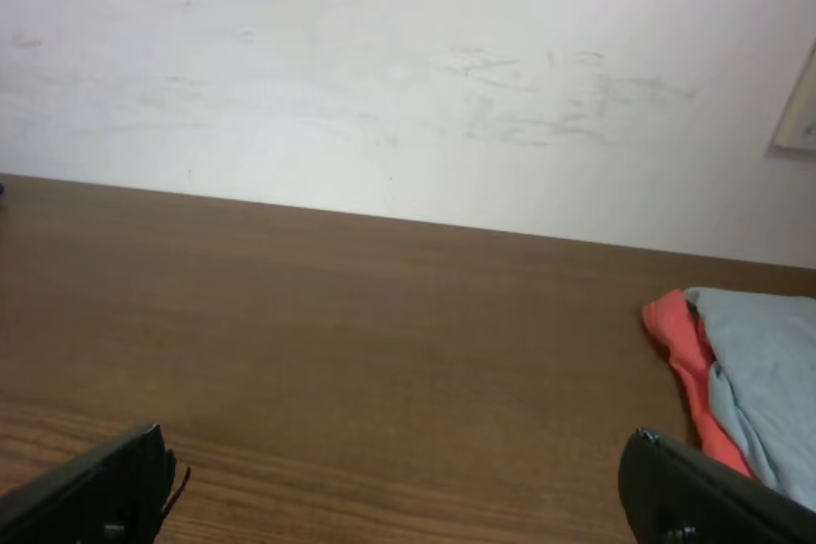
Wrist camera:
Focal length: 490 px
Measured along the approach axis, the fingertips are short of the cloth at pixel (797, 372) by 22.2 cm.
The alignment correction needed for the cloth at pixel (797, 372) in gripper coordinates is 29.3 cm to the right and 14.4 cm down.
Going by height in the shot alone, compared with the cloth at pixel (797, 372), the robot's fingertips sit lower.
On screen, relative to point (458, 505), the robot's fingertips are higher.
